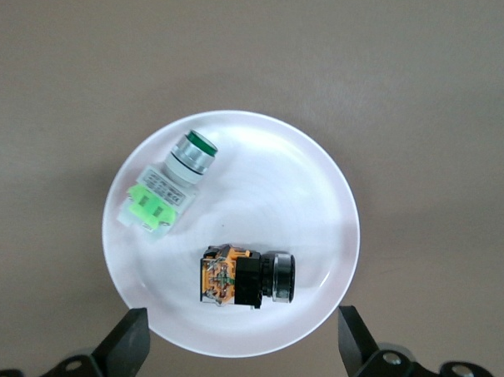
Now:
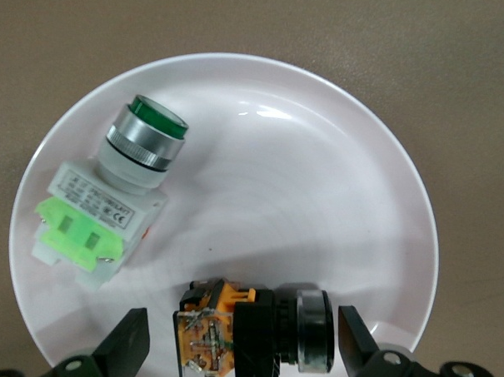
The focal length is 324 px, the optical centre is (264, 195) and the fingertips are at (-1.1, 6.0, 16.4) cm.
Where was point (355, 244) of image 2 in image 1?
[313, 227]
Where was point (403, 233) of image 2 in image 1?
[342, 223]
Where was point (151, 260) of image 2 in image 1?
[184, 230]
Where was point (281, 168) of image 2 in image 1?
[271, 178]
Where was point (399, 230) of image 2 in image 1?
[340, 221]
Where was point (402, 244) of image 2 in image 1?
[341, 229]
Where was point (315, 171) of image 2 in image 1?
[291, 181]
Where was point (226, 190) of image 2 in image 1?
[235, 188]
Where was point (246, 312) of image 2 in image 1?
[243, 261]
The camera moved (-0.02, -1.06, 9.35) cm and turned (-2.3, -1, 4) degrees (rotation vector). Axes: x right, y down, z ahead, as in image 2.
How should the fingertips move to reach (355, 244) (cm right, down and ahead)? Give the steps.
Same point in image 1: (313, 227)
Lens distortion: small
Corrected for the turn = (313, 227) rotated by (2.3, 1, -4) degrees = (320, 210)
Parallax in x = 320 - 355 = -35 px
Pixels from centre = 320 - 264 = 56 px
Depth = (focal length * move right - pixels from centre * move ahead) / parallax = (324 * (-0.02) - 56 * 9.35) / (-35) = (-6.48 - 523.6) / (-35) = -530.08 / (-35) = 15.1 cm
Right of the camera = (x - centre x) * depth / focal length = (355 - 264) * 15.1 / 324 = 4.2 cm
Down from the camera = (y - centre y) * depth / focal length = (244 - 195) * 15.1 / 324 = 2.3 cm
Offset = (right, down, depth) - fingertips = (4.2, 2.3, 15.1) - (-1.1, 6.0, 16.4) = (5.3, -3.7, -1.3) cm
Would closing now pinch that exact spot? no
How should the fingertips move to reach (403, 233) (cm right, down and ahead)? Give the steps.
Same point in image 1: (342, 223)
Lens distortion: small
Corrected for the turn = (342, 223) rotated by (2.3, 1, -4) degrees = (349, 204)
Parallax in x = 349 - 403 = -54 px
Pixels from centre = 349 - 264 = 85 px
Depth = (focal length * move right - pixels from centre * move ahead) / parallax = (324 * (-0.02) - 85 * 9.35) / (-54) = (-6.48 - 794.75) / (-54) = -801.23 / (-54) = 14.8 cm
Right of the camera = (x - centre x) * depth / focal length = (403 - 264) * 14.8 / 324 = 6.3 cm
Down from the camera = (y - centre y) * depth / focal length = (233 - 195) * 14.8 / 324 = 1.7 cm
Offset = (right, down, depth) - fingertips = (6.3, 1.7, 14.8) - (-1.1, 6.0, 16.4) = (7.4, -4.3, -1.6) cm
Would closing now pinch that exact spot? no
